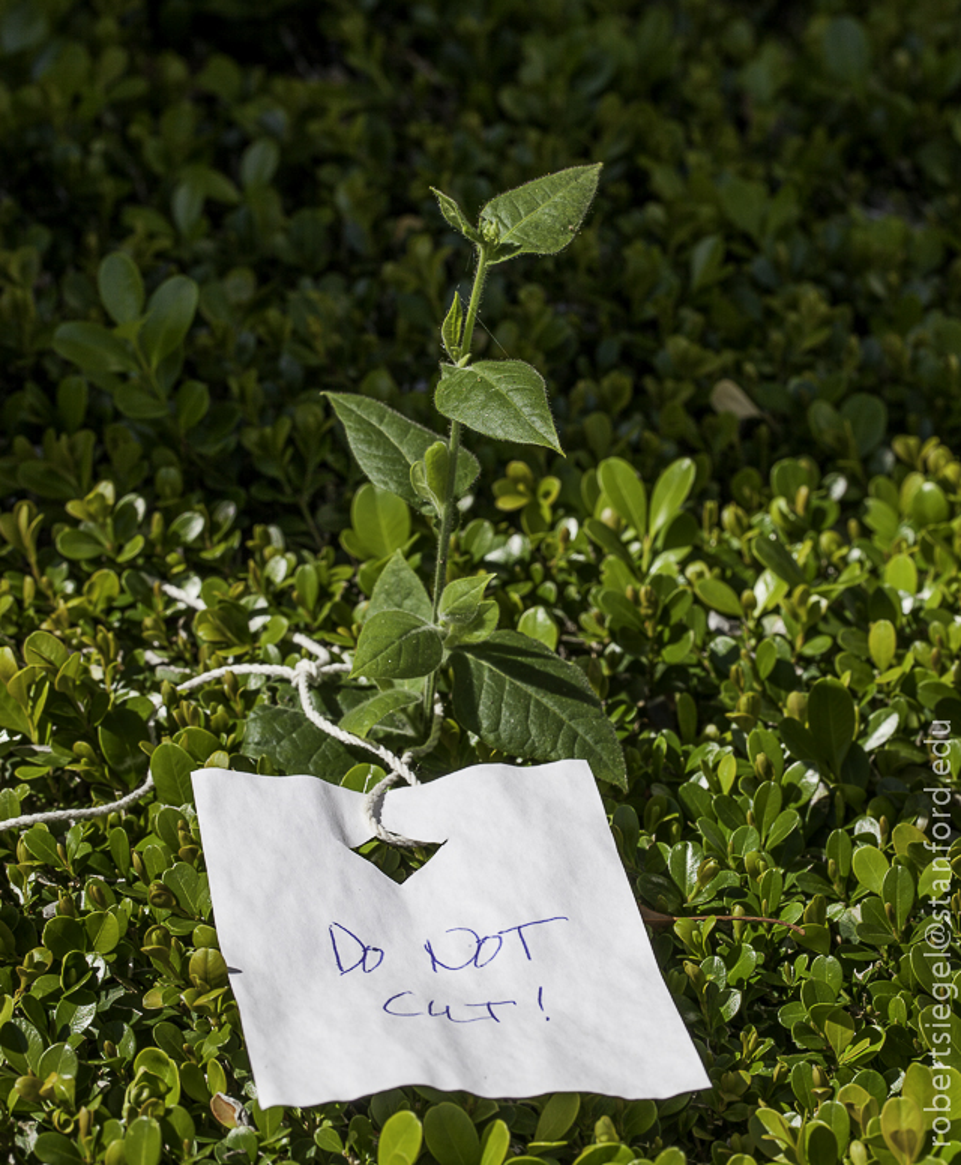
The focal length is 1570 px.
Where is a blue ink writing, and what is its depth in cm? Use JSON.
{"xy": [482, 942], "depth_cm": 42.2}
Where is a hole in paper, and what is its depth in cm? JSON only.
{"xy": [397, 857], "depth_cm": 44.5}
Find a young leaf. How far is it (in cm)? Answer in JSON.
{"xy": [533, 704], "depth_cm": 46.1}
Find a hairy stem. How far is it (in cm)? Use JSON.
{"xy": [451, 481], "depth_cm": 44.5}
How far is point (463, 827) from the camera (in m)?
0.44
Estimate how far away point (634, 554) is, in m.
0.56
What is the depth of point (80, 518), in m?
0.56
